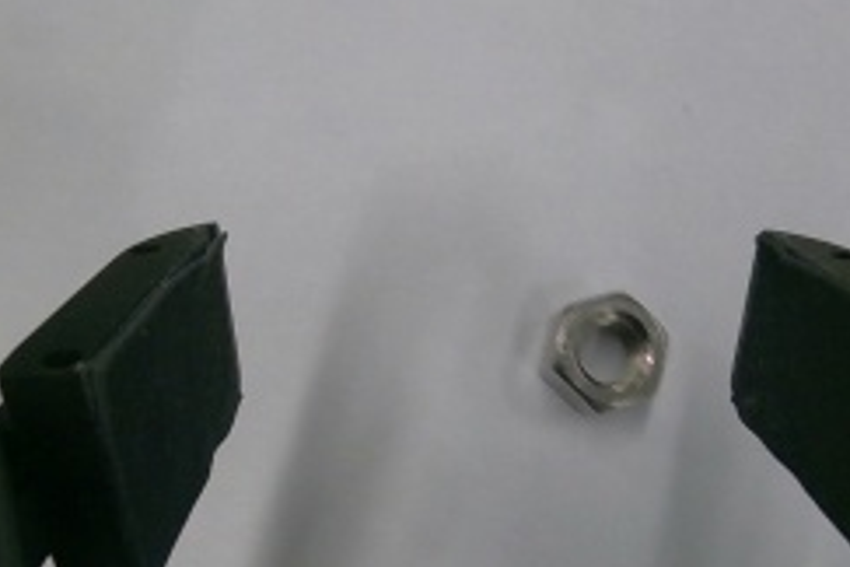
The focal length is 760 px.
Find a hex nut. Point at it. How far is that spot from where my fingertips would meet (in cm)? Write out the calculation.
Where the fingertips would meet: at (478, 317), depth ~ 10.8 cm
Hex nut: at (610, 313), depth ~ 14.4 cm
Forward = object depth - fingertip depth = 14.4 - 10.8 = 3.6 cm
Right of the fingertips ~ 2.7 cm
Down from the fingertips ~ -0.2 cm
Straight-line distance = sqrt(forward**2 + right**2 + down**2) = sqrt(3.6**2 + 2.7**2 + (-0.2)**2) = 4.5 cm
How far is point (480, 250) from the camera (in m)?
0.154
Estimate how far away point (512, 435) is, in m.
0.151
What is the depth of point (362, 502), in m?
0.146
